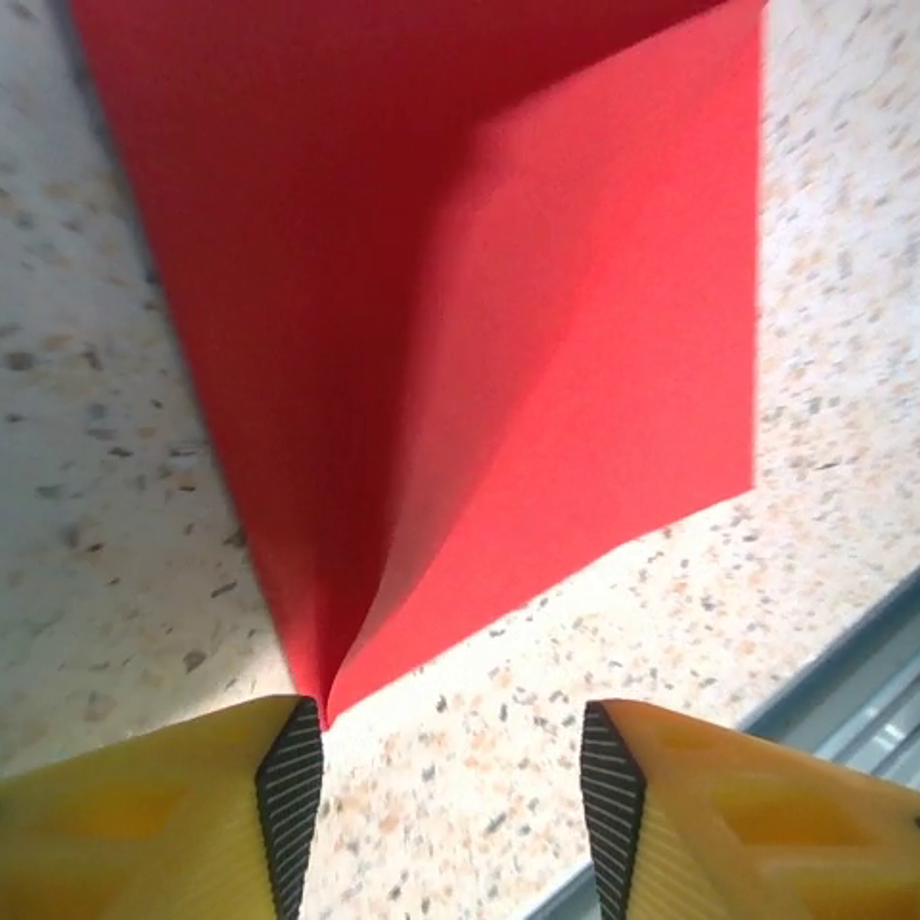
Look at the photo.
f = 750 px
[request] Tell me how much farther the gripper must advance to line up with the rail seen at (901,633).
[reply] 13.0 cm
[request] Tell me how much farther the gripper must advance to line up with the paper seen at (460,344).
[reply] 3.4 cm
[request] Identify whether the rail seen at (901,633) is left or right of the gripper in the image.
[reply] right
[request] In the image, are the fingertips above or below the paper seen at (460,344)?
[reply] below
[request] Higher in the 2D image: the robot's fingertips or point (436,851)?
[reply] the robot's fingertips
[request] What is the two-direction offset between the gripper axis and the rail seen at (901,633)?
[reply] right 15.1 cm and down 9.2 cm
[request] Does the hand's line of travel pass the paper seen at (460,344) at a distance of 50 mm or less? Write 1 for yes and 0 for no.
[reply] 1
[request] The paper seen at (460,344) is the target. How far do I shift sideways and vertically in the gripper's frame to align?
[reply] right 0.1 cm and up 3.9 cm
